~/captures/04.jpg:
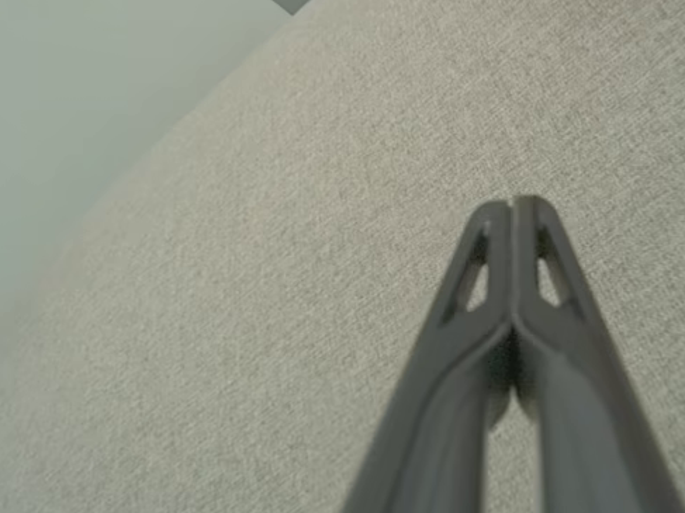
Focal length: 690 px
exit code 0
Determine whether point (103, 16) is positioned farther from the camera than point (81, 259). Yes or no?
yes
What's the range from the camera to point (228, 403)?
10.4 inches
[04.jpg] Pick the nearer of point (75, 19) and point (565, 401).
point (565, 401)
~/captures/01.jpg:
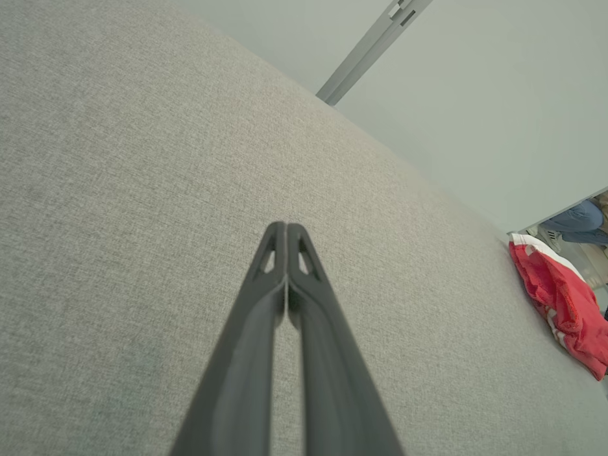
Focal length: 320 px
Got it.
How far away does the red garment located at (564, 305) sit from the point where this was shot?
18.5 inches
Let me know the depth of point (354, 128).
17.2 inches
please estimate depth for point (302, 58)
25.6 inches
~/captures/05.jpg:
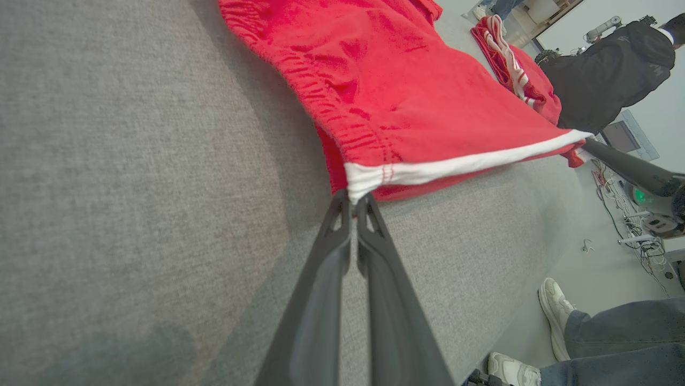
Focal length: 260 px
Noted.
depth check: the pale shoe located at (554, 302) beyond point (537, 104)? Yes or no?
yes
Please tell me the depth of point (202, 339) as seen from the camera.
3.6 inches
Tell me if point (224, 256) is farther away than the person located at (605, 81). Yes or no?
no
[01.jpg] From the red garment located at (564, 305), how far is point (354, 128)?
15.3 inches
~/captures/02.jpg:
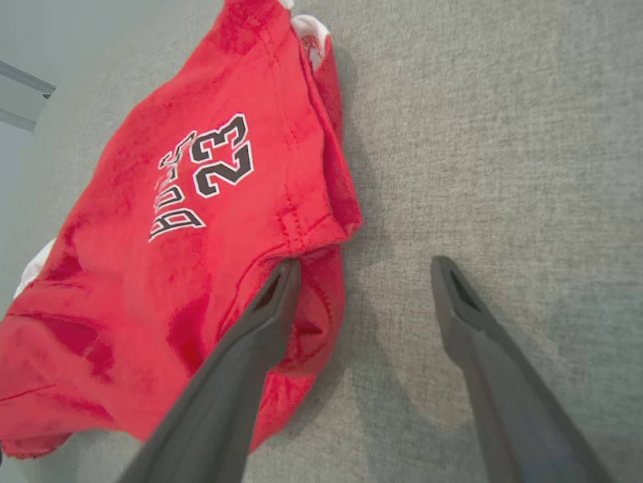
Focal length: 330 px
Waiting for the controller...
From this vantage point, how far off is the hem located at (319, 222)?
3.9 inches
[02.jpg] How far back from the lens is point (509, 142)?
3.8 inches
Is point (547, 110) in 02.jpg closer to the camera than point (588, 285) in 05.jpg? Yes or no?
yes
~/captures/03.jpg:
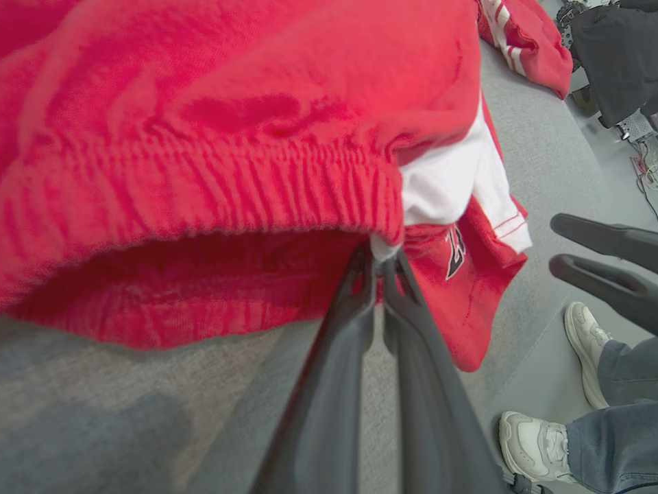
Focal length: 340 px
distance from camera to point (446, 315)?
5.6 inches
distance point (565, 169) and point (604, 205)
4.1 inches
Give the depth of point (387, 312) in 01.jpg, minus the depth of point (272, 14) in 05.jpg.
4.5 inches
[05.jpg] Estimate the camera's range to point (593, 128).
60.6 inches
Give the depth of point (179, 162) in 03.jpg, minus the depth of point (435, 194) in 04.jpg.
-6.3 inches
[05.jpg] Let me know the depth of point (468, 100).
8.9 inches
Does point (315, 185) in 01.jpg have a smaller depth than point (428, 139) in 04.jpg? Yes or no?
no
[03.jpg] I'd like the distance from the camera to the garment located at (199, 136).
2.7 inches
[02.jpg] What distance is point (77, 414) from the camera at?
6.6 inches
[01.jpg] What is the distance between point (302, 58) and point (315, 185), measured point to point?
18.8 inches
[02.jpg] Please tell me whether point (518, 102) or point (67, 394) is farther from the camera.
point (67, 394)
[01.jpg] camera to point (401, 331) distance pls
10.5 inches
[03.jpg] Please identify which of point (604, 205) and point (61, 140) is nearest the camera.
point (61, 140)
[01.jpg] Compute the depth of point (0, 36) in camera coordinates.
6.8 inches
